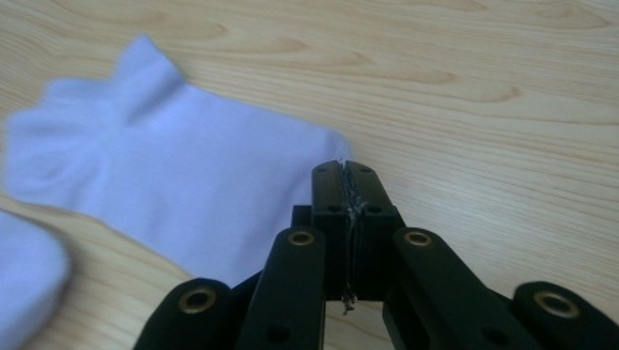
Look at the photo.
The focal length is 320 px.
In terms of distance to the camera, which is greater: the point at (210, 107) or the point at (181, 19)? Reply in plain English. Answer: Between the point at (210, 107) and the point at (181, 19), the greater distance from the camera belongs to the point at (181, 19).
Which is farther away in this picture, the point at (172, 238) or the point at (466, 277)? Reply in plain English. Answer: From the camera's viewpoint, the farther of the point at (172, 238) and the point at (466, 277) is the point at (172, 238).
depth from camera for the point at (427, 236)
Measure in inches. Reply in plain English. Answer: Measured from the camera, the point at (427, 236) is 2.8 in away.
